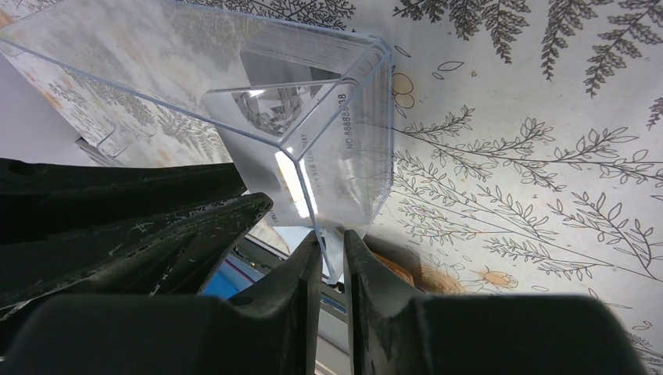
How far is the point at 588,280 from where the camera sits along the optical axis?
15.7 centimetres

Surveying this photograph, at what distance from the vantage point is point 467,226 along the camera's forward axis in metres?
0.178

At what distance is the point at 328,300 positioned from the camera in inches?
17.83

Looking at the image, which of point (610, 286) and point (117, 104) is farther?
point (117, 104)

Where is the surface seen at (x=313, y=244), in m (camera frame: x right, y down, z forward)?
(-0.008, 0.019, 0.123)

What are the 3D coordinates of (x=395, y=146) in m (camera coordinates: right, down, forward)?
(0.029, -0.021, 0.162)

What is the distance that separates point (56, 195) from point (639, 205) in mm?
199

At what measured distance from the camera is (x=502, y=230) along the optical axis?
16.5cm

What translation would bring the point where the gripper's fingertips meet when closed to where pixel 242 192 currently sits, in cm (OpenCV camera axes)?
(-4.3, -1.8, 1.2)

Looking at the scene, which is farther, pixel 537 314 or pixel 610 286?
pixel 610 286

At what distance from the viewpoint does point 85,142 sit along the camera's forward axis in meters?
0.625

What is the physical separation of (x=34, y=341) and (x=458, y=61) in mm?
122

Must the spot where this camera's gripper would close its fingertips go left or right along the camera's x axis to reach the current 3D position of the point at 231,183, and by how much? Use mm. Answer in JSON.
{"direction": "left", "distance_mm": 46}

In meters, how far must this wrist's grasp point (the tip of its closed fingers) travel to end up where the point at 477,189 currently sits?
0.069

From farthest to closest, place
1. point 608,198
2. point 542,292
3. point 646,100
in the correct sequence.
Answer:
point 542,292 > point 608,198 > point 646,100

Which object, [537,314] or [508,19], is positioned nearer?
[537,314]

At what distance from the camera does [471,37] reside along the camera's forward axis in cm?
10.5

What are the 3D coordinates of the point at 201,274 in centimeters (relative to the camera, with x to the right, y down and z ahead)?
(-5.7, 3.6, 14.5)

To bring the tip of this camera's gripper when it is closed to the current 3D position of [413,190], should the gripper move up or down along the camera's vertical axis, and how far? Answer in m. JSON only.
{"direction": "up", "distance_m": 0.019}

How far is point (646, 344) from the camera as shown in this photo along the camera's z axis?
16.9 centimetres

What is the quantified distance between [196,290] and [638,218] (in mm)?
174

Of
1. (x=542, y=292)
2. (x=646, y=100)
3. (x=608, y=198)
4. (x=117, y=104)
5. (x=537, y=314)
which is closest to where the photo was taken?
(x=537, y=314)

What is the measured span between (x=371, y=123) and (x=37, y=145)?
28.04 inches

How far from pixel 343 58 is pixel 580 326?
0.110 m

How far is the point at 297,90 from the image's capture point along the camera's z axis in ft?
0.400

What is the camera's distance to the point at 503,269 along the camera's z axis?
0.188 meters
